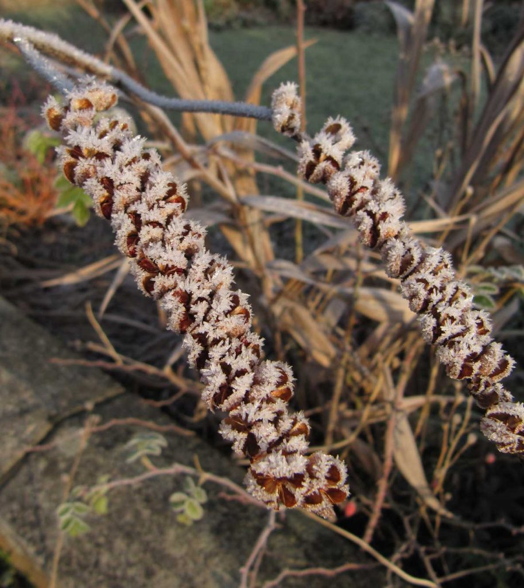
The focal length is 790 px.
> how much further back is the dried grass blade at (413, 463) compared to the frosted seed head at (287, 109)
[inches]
about 5.9 in
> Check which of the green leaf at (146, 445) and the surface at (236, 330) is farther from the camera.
the green leaf at (146, 445)
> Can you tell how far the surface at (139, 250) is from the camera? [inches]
about 8.3 in
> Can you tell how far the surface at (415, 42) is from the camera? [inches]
about 16.8 in
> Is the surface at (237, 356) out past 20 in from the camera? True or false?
false
